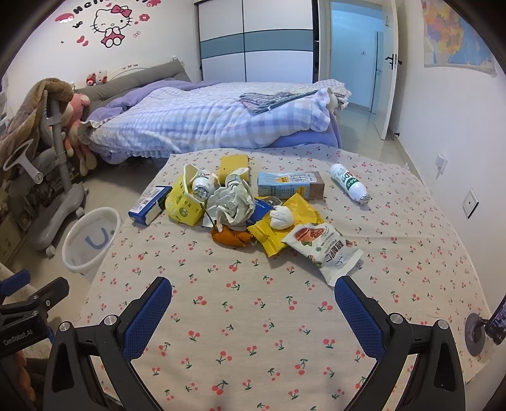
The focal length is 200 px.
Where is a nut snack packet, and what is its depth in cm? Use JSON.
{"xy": [323, 250], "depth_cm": 23.9}
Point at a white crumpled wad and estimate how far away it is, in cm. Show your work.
Pixel: (280, 218)
Endpoints: (281, 205), (282, 229)
Apparent size = sqrt((282 - 281)^2 + (229 - 205)^2) = 24 px
Physical size: about 3.5 cm
Distance = focal length * physical size / apparent size = 200 * 3.5 / 24 = 29.2 cm
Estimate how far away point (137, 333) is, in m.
0.063
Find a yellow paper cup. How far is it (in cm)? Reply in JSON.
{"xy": [183, 202], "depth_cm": 28.7}
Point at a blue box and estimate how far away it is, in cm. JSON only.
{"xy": [149, 205], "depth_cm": 32.0}
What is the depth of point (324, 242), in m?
0.245
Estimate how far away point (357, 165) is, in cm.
44.7
